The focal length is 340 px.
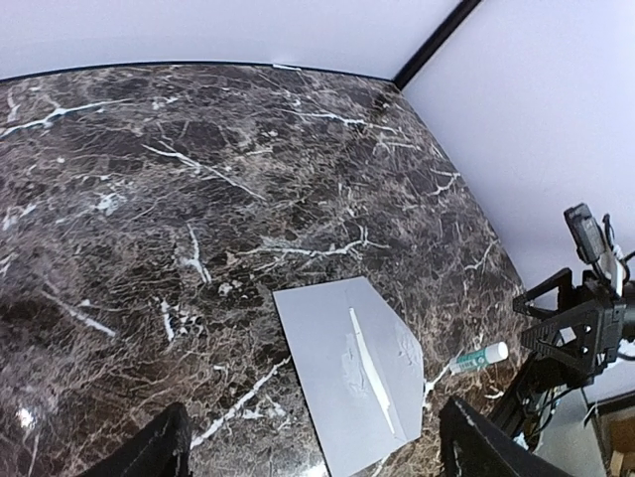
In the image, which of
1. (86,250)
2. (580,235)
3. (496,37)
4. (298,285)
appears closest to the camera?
(580,235)

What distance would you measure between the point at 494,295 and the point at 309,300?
15.79 inches

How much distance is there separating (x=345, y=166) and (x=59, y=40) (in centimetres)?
48.7

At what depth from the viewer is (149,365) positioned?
0.272 metres

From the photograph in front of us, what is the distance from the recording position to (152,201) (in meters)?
0.349

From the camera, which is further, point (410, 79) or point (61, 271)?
point (410, 79)

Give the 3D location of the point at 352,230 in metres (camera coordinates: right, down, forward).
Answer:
(0.061, -0.014, 0.471)

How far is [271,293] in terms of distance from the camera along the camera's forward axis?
0.367m

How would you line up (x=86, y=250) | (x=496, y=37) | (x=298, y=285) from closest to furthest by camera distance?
(x=86, y=250), (x=298, y=285), (x=496, y=37)

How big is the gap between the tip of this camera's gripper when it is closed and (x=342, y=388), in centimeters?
27.5

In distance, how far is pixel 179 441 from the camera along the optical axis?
0.267 ft

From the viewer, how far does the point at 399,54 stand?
752 millimetres

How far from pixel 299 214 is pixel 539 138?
58.8cm

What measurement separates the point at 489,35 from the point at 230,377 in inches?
34.05

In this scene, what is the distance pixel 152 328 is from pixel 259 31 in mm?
511

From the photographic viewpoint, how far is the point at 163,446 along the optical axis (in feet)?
0.235

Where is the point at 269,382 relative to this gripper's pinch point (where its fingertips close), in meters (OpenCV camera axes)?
(-0.042, 0.087, 0.226)

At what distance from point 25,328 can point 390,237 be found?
47.7 centimetres

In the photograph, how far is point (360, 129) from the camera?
60.9 centimetres

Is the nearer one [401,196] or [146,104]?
[146,104]

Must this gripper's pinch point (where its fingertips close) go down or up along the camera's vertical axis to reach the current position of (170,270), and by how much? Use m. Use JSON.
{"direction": "up", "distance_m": 0.023}

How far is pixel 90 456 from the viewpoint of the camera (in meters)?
0.206

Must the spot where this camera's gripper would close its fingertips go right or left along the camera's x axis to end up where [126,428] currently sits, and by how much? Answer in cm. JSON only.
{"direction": "left", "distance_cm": 16.0}

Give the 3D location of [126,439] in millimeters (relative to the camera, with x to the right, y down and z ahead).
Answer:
(-157, 172, 230)

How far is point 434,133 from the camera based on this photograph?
83.5 centimetres

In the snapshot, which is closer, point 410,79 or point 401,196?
point 401,196

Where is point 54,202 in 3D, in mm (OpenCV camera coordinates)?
(-270, -40, 290)
